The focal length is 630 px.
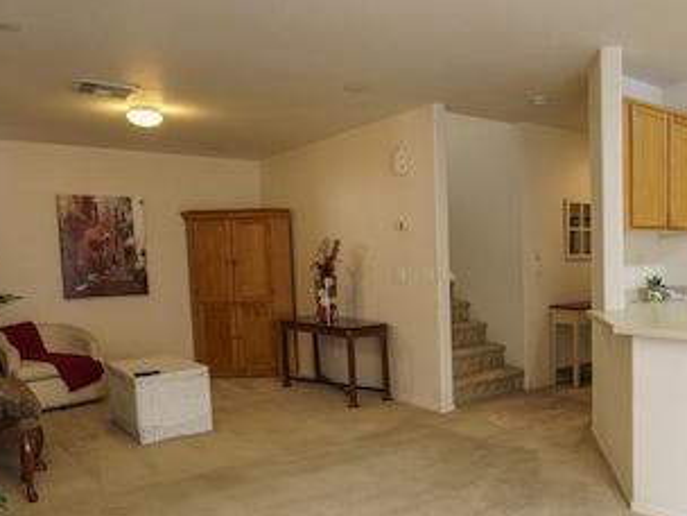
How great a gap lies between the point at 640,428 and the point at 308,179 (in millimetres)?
4728

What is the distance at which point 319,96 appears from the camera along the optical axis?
4.77 m

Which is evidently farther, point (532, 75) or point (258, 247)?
point (258, 247)

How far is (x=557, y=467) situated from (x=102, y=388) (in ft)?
14.9

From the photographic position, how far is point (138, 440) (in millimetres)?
4759

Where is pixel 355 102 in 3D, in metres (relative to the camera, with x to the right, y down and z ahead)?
(0.14, -1.18, 4.97)

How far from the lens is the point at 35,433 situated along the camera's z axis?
13.1ft

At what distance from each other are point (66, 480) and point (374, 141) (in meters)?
3.49

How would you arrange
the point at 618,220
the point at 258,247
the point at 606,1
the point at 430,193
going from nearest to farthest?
1. the point at 606,1
2. the point at 618,220
3. the point at 430,193
4. the point at 258,247

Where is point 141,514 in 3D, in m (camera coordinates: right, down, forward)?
(-0.99, 1.32, 3.40)

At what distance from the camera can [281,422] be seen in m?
5.10

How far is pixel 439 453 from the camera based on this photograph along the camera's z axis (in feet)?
12.9

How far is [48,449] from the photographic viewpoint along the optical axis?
15.8ft

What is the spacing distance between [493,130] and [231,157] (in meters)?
3.19

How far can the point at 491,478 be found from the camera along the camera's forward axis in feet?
11.2

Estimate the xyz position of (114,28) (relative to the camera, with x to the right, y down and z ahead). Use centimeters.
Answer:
(-108, -112, 349)

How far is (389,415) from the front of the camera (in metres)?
5.05

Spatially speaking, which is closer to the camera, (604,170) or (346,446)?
(604,170)

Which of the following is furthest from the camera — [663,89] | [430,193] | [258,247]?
[258,247]

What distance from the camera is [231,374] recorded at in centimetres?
723

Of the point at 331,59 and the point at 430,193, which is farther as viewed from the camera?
the point at 430,193

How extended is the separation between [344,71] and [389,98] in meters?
0.80

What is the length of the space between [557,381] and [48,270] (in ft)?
16.8
